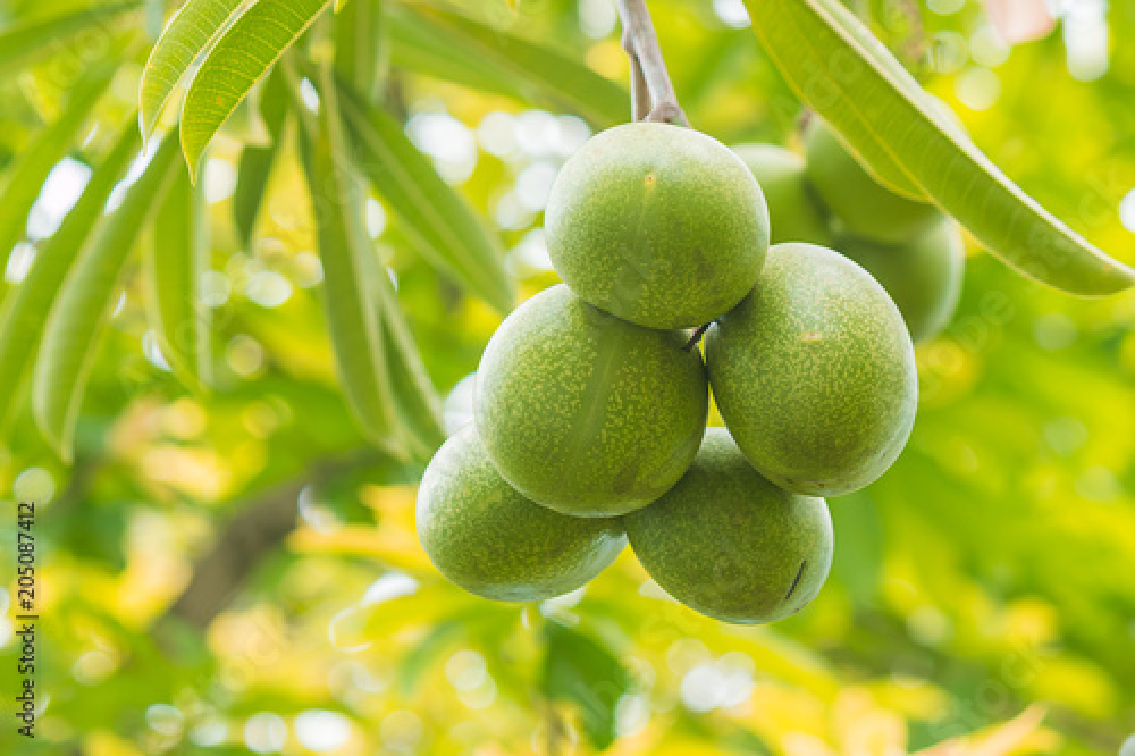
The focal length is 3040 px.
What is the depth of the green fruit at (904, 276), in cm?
94.5
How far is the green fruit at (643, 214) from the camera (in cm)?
78.4
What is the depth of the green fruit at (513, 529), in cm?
82.4
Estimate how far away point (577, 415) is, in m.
0.79
